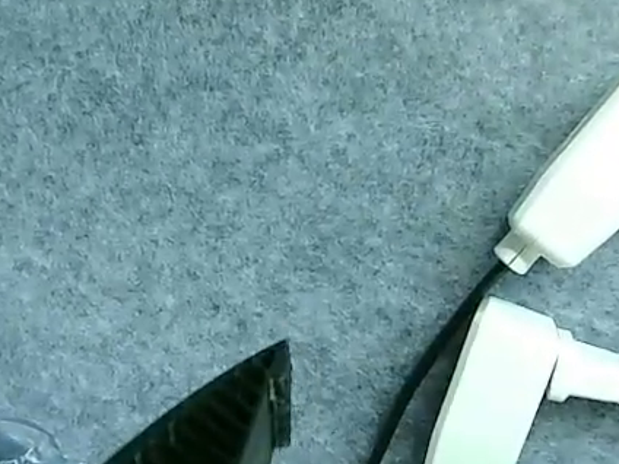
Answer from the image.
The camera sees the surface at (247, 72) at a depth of 7.6 inches.
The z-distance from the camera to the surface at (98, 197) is 8.1 inches.
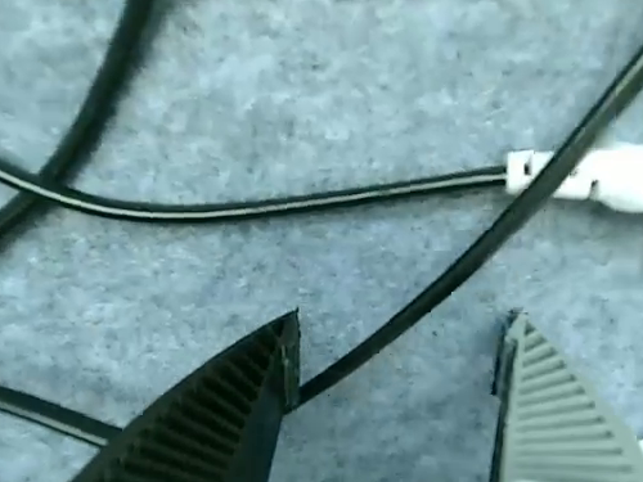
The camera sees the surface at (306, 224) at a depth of 4.6 inches.
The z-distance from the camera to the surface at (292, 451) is 5.5 inches.
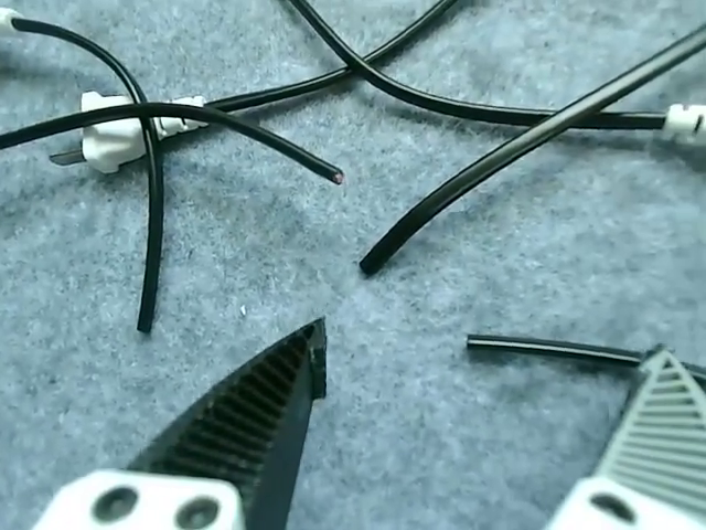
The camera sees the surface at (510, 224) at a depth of 5.3 inches.
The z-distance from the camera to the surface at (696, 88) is 5.1 inches.
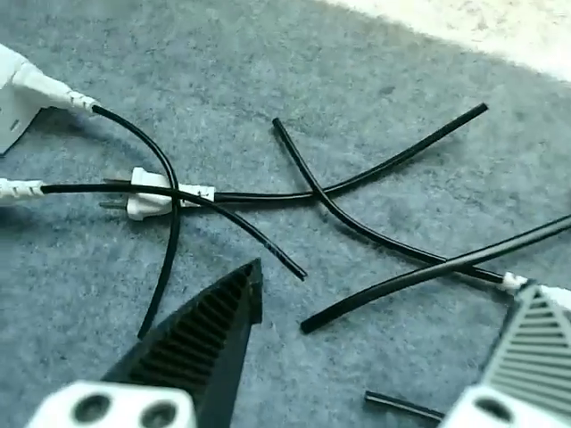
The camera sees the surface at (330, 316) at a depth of 6.6 inches.
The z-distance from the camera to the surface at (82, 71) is 8.7 inches.
